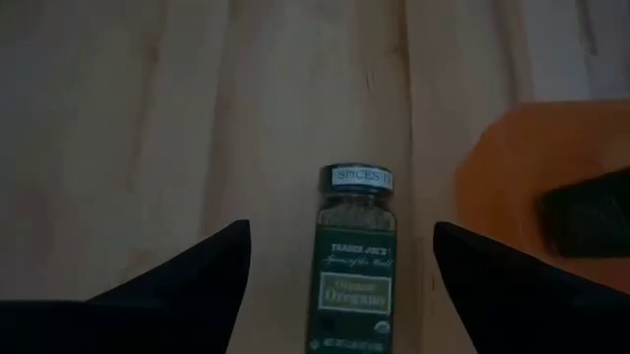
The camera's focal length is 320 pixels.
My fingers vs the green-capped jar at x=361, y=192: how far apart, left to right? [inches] Should be 0.5 in to the right.
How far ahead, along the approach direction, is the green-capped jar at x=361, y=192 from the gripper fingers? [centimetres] Roughly 5.9 cm ahead of the tips.
